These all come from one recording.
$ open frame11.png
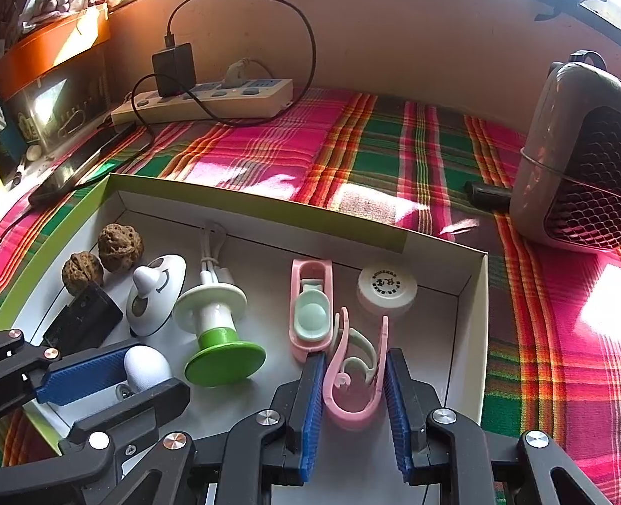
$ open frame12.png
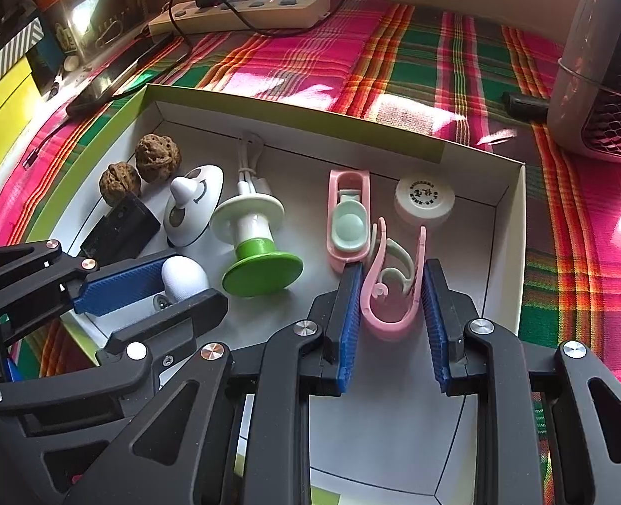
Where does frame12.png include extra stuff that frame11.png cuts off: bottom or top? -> Bottom
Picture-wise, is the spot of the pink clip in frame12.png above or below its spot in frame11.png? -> Above
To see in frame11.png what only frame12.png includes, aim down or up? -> Down
